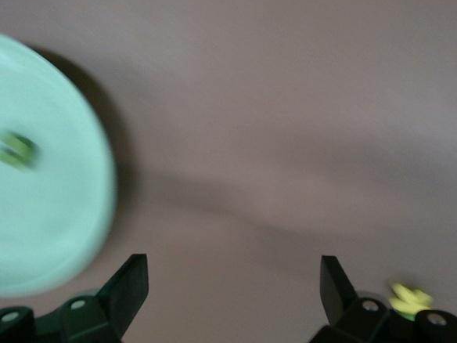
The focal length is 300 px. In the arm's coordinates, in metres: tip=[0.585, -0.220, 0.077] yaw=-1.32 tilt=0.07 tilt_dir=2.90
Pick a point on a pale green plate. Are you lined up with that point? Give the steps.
Pale green plate: at (58, 200)
Going straight down, the gripper lands at: (243, 219)
Gap right in the picture: about -0.148 m
Gap up in the picture: about 0.019 m
Picture right, in the arm's axes = (cos(yaw), sin(yaw)) = (cos(-1.32), sin(-1.32)) = (0.248, -0.969)
Picture up, in the arm's axes = (-sin(yaw), cos(yaw)) = (0.969, 0.248)
Move = gap right * picture right + gap up * picture up = -0.148 * (0.248, -0.969) + 0.019 * (0.969, 0.248) = (-0.018, 0.148) m
New position = tip + move = (0.585, -0.220) + (-0.018, 0.148) = (0.567, -0.072) m
Distance to move = sqrt((-0.018)^2 + 0.148^2) = 0.149 m
Lined up (within 0.02 m)? 0.149 >= 0.02, so no
